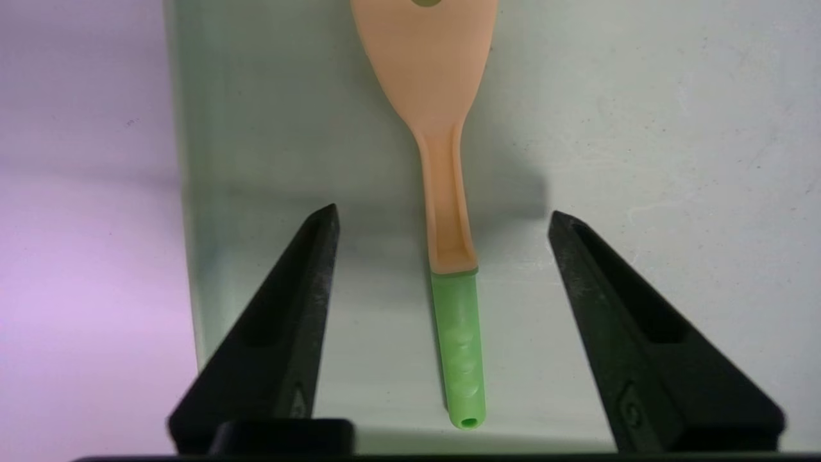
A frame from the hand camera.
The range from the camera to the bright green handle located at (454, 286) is 13 cm.
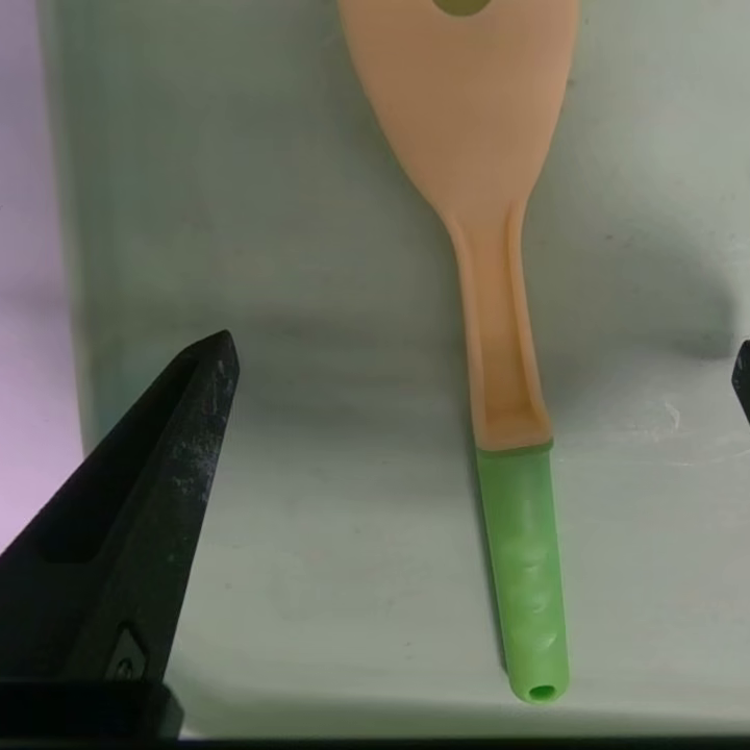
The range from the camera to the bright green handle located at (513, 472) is 13 cm.
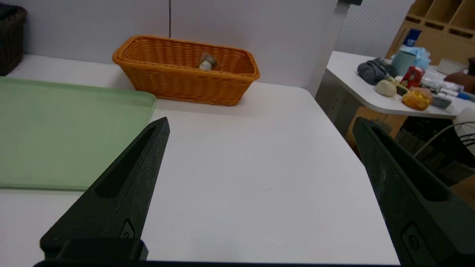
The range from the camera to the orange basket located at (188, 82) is 48 cm.
